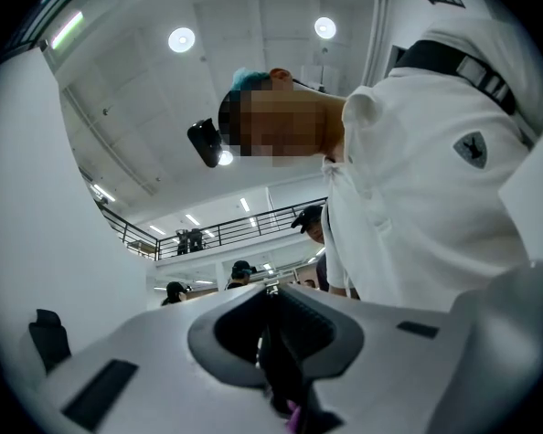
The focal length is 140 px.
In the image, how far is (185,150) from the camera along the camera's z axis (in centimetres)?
411.2

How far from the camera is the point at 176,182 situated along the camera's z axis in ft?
16.322

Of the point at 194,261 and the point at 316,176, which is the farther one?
the point at 316,176

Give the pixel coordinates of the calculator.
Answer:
(277,367)

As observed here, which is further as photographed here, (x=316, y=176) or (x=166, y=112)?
(x=316, y=176)

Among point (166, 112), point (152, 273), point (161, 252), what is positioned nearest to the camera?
point (166, 112)

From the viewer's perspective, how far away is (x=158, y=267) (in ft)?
12.113

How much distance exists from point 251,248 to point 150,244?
3.777 m

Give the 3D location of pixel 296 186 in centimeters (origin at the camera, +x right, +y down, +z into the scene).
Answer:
(100.7, -121.3, 541.1)

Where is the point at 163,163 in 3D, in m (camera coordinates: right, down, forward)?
(-4.009, -1.988, 4.148)

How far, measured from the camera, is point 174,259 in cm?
376.1

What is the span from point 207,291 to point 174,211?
161.60 inches

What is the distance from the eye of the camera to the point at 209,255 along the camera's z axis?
387.1 centimetres

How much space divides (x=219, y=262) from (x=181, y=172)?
3.785 metres

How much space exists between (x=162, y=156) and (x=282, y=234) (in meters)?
5.017

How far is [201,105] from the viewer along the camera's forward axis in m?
3.226

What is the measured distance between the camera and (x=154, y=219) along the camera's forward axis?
16.162 feet

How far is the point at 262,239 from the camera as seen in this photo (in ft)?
13.114
